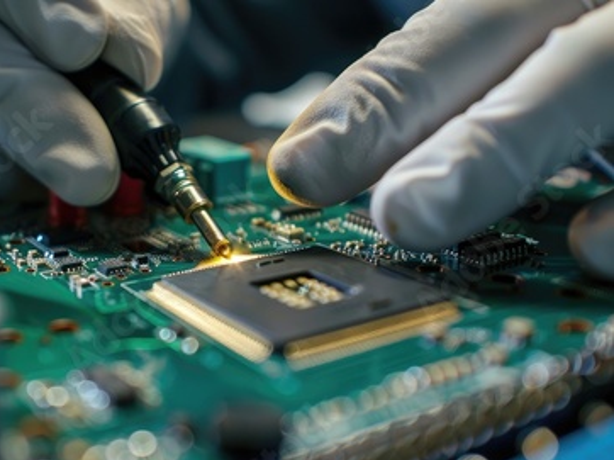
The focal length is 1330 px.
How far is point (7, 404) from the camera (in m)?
0.23
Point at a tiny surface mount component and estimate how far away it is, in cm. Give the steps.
Location: (491, 252)
Endpoints: (445, 255), (536, 248)
Size in the image = sqrt((536 - 445)^2 + (255 - 248)^2) = 91 px
True size: about 2.0 cm
Depth = focal length * true size / size in the image = 1330 * 2.0 / 91 = 29.2 cm
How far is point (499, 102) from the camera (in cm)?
27.3
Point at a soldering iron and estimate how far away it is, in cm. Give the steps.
Location: (150, 145)
Endpoints: (90, 65), (229, 255)
Size in the image = sqrt((229 - 90)^2 + (255 - 65)^2) = 235 px
True size: about 5.5 cm
Depth = focal length * true size / size in the image = 1330 * 5.5 / 235 = 31.1 cm
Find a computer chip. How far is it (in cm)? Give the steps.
Location: (301, 304)
Endpoints: (151, 301), (457, 311)
Size in the image = sqrt((457 - 151)^2 + (311 - 301)^2) = 306 px
True size: about 5.9 cm
Depth = focal length * true size / size in the image = 1330 * 5.9 / 306 = 25.6 cm
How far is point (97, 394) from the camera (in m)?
0.23
